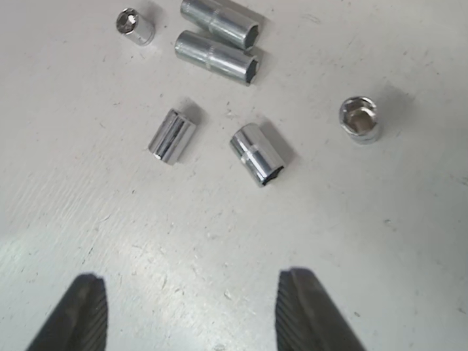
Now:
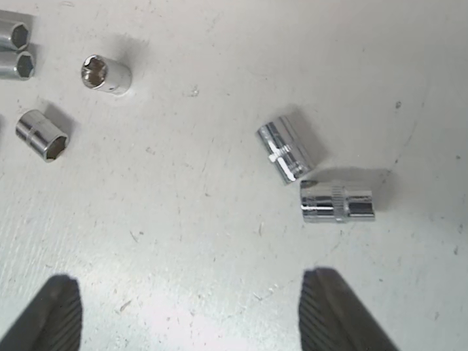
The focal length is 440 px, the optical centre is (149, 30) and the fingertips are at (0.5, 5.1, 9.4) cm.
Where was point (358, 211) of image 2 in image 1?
out of view
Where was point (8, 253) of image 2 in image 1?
[180, 261]
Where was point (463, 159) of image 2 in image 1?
out of view
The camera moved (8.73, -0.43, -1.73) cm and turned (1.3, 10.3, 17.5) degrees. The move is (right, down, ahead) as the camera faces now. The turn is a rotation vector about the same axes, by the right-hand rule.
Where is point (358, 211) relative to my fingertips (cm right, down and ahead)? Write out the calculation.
Same point in image 1: out of view, so can't triangulate
Estimated depth: about 17.3 cm
Right of the camera: about 8.2 cm
Down from the camera: about 6.6 cm
From the fingertips = (right, down, depth) - fingertips = (8.2, 6.6, 17.3) - (0.5, 5.1, 9.4) = (7.7, 1.5, 7.9) cm
Is that point where the fingertips would close? no
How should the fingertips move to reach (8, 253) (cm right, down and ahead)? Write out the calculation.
Same point in image 1: (180, 261)
Lens distortion: small
With the camera's turn undone = (180, 261) rotated by (-1.3, -10.3, -17.5) degrees = (172, 263)
Disparity in x = 172 - 8 = 164 px
Pixels from centre = 172 - 149 = 23 px
Depth = (focal length * move right - pixels from centre * move ahead) / disparity = (440 * 8.73 - 23 * (-1.73)) / 164 = (3841.2 - (-39.79)) / 164 = 3880.99 / 164 = 23.7 cm
Right of the camera: about -7.7 cm
Down from the camera: about 11.2 cm
From the fingertips = (right, down, depth) - fingertips = (-7.7, 11.2, 23.7) - (0.5, 5.1, 9.4) = (-8.2, 6.1, 14.3) cm
Is that point where the fingertips would close? no
